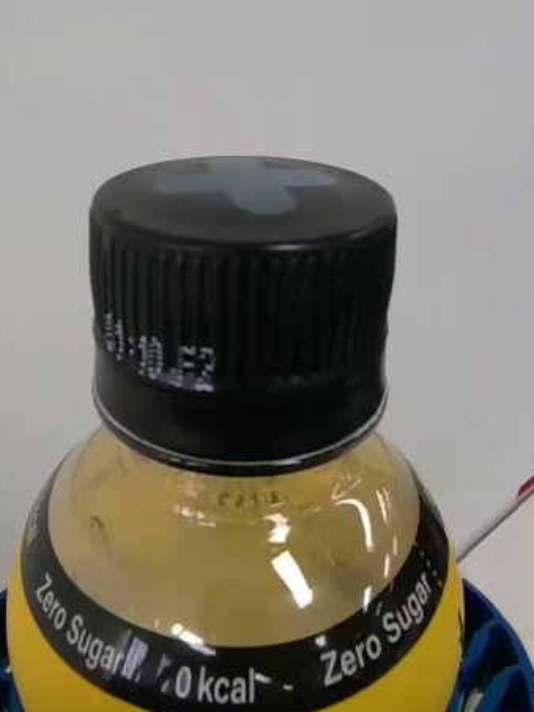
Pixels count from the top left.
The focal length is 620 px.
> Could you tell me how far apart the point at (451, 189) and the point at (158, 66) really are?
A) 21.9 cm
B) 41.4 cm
A
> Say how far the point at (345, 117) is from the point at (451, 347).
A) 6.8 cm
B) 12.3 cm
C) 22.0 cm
C
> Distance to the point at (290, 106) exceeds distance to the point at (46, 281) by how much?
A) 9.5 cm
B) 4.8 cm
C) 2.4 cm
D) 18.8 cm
B
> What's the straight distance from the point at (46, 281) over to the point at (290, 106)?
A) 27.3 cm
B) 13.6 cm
B
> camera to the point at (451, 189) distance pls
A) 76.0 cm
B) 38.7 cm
B
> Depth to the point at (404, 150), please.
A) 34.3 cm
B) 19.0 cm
A
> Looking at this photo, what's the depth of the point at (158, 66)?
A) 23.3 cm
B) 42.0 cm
A
